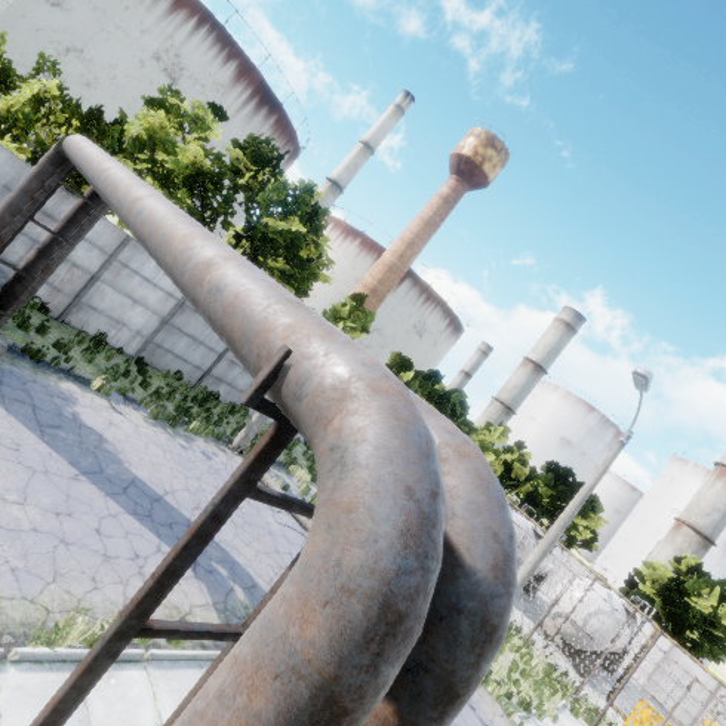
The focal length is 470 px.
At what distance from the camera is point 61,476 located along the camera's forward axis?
9384 mm

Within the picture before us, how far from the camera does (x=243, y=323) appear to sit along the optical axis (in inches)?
117

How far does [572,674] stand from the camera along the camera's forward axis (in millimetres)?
23773

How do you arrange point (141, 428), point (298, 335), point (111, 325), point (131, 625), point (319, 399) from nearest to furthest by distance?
point (319, 399)
point (298, 335)
point (131, 625)
point (141, 428)
point (111, 325)

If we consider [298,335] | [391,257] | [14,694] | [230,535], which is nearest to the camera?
[298,335]

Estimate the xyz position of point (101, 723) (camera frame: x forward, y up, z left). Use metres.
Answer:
(6.06, -4.30, 3.14)

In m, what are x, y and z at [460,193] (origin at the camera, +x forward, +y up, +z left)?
(67.95, 25.08, -14.21)

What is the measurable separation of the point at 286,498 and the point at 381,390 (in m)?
1.28

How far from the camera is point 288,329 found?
2.73m

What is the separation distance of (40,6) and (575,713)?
8855cm

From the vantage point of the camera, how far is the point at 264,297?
3060 mm

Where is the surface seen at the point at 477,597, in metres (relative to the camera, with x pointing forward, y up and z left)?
(2.61, -1.23, -0.61)

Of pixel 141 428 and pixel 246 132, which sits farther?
pixel 246 132

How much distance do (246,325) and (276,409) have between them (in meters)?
0.60

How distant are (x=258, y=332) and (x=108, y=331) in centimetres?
1670

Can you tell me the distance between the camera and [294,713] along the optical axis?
1.80 metres

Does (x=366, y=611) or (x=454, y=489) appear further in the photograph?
(x=454, y=489)

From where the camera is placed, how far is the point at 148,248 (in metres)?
4.63

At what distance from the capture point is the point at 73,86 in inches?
2423

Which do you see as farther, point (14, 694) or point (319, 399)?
point (14, 694)

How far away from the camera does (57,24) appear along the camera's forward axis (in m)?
59.8

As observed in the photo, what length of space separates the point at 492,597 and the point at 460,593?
18cm

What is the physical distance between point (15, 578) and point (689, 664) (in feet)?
134
